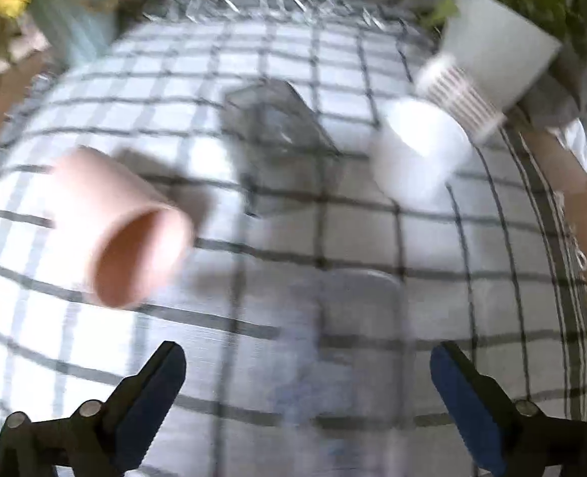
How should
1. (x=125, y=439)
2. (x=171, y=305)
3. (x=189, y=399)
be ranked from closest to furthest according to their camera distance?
(x=125, y=439) → (x=189, y=399) → (x=171, y=305)

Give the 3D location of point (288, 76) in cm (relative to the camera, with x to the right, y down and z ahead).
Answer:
(-0.7, -17.9, 30.9)

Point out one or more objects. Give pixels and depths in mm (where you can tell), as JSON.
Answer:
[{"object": "clear square glass", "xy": [276, 147]}, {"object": "pink cup", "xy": [125, 238], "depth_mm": 176}, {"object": "white cup", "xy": [417, 152], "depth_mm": 183}, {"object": "patterned paper cup", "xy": [458, 92], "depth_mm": 259}]

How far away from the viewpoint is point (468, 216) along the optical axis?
0.24m

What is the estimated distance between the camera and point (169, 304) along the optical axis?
0.19m

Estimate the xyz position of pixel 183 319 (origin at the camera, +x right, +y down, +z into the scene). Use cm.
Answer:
(-7.0, 5.0, 18.3)

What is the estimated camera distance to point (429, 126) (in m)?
0.20

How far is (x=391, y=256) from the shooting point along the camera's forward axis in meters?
0.22

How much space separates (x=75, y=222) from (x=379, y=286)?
0.638 feet

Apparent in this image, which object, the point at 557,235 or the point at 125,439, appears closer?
the point at 125,439

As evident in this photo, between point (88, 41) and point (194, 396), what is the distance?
1.503 ft

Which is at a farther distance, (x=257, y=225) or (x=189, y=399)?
(x=257, y=225)

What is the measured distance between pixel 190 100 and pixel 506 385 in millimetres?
379

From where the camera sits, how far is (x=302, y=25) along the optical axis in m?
0.38

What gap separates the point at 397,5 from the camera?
363mm

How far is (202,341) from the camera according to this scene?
0.18 meters

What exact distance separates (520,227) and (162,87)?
0.40 meters

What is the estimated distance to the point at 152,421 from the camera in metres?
0.07
